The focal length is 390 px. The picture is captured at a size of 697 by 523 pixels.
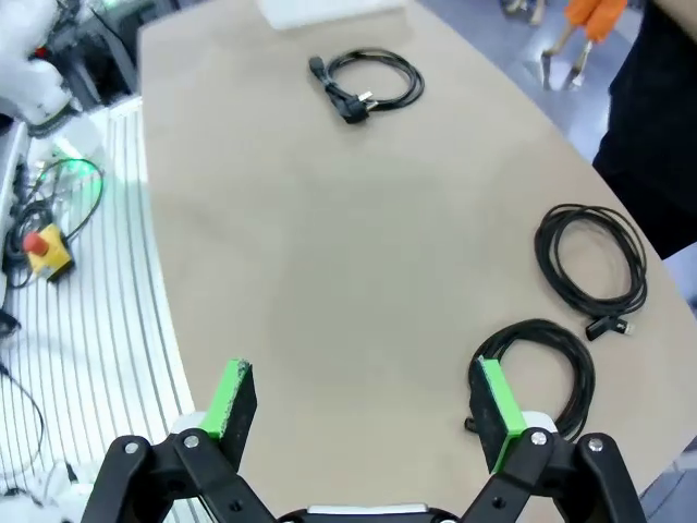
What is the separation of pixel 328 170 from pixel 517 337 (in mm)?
303

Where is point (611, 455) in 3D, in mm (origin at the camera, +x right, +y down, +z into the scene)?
(67, 47, 77)

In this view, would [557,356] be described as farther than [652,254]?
No

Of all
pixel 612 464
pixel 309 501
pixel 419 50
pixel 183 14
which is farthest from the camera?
pixel 183 14

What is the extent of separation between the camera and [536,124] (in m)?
0.527

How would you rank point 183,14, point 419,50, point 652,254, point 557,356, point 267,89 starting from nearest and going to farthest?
point 557,356
point 652,254
point 267,89
point 419,50
point 183,14

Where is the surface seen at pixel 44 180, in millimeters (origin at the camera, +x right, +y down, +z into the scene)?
(-667, -200, 660)

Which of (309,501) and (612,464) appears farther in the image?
(309,501)

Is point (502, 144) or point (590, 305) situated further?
point (502, 144)

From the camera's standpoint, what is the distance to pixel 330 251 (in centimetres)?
43.9

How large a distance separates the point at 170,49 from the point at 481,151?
2.153 ft

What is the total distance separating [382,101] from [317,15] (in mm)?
292

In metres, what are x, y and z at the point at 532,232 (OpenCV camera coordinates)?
(0.220, -0.047, 0.441)

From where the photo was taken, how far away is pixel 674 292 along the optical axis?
0.395 m

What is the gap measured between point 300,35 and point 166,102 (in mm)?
281

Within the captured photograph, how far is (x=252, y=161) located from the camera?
50.6cm

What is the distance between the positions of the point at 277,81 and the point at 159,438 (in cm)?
57.9

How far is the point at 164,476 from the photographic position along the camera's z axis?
84 mm

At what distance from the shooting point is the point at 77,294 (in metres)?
0.592

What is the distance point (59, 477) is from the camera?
0.425 metres

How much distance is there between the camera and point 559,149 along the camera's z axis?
0.503 meters

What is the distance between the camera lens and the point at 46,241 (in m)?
0.566

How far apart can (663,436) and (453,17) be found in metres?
2.785
